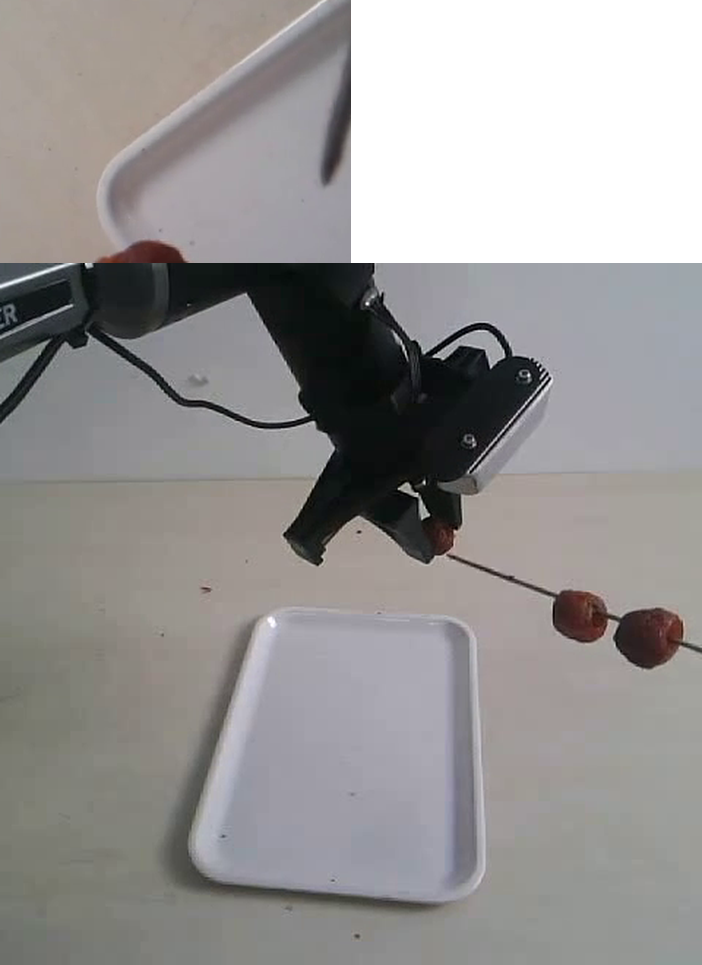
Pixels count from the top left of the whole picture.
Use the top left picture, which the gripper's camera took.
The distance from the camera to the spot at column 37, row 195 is 31.8 cm.
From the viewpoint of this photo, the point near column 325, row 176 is 26.5 cm away.
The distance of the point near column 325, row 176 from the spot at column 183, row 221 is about 7.0 cm.
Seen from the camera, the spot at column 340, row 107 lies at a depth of 25.9 cm.
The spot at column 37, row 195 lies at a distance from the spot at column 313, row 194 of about 14.2 cm.
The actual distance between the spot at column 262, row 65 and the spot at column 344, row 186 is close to 6.2 cm.
